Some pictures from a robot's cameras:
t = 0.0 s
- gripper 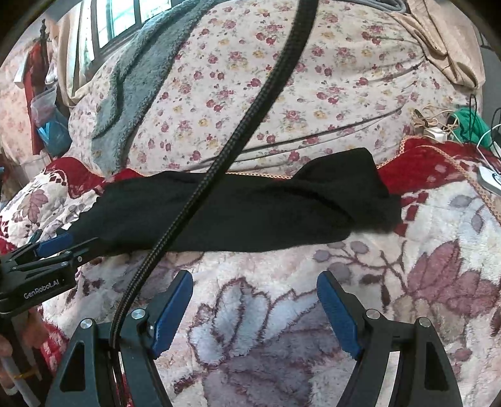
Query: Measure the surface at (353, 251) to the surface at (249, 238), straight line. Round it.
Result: 13 cm.
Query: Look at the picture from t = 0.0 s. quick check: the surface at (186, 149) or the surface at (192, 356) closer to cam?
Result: The surface at (192, 356).
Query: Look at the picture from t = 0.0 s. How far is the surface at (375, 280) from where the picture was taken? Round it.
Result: 18 cm.
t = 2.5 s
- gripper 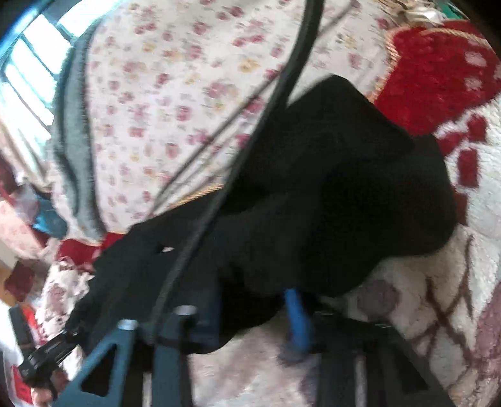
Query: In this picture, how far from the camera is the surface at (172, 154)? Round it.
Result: 30 cm.
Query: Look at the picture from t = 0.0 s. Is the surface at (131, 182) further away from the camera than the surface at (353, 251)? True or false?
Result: True.
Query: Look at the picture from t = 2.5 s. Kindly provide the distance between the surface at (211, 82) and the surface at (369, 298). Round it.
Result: 31 cm.
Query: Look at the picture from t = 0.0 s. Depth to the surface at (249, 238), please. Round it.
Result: 23 cm.
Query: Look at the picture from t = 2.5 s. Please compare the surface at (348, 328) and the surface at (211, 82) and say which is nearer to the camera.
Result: The surface at (348, 328).
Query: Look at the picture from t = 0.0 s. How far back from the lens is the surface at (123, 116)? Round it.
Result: 48 cm.
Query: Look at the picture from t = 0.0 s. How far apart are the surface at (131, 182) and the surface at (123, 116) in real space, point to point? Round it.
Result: 27 cm.
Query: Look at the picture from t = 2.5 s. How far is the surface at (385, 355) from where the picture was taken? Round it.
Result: 4 cm.
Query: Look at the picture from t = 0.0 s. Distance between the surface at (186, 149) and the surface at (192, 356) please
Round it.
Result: 43 cm.
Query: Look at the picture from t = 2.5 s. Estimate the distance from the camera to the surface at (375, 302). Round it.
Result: 9 cm.
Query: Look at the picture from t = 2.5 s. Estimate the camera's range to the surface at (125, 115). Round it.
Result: 33 cm.
